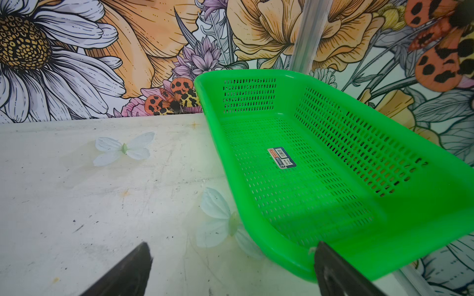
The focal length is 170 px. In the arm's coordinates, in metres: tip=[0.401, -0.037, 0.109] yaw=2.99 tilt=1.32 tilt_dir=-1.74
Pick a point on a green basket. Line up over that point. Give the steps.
Green basket: at (376, 193)
Spot straight below the gripper: below the picture
Error right in the picture ≈ 0.225 m
Error up in the picture ≈ 0.113 m
Picture right, in the arm's axes = (cos(yaw), sin(yaw)) = (cos(2.99), sin(2.99)) = (-0.989, 0.151)
Picture up, in the arm's axes = (-sin(yaw), cos(yaw)) = (-0.151, -0.989)
Move = error right · picture right + error up · picture up = 0.225 · (-0.989, 0.151) + 0.113 · (-0.151, -0.989) = (-0.240, -0.078) m
Goal = tip + move = (0.401, -0.037) + (-0.240, -0.078) = (0.161, -0.115) m
Distance to move = √((-0.240)² + (-0.078)²) = 0.252 m
Already lined up (within 0.02 m)? 0.252 ≥ 0.02, so no
